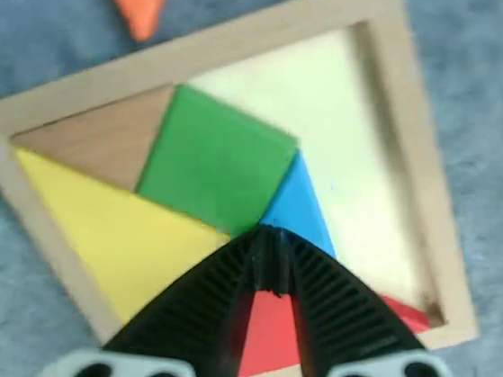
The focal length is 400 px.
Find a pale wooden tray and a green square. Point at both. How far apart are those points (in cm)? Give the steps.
Pale wooden tray: pixel (409, 98), depth ≈ 10.6 cm
Green square: pixel (217, 162), depth ≈ 10.9 cm
Offset across the image ≈ 5.4 cm
Depth offset = 10.9 − 10.6 = 0.3 cm
Total distance = √(offset across the image² + depth offset²) = √(5.4² + 0.3²) = 5.4 cm
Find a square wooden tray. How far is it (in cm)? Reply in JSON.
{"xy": [226, 31], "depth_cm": 9.8}
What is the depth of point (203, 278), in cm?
9.6
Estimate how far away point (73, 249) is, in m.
0.12
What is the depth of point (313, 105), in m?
0.11
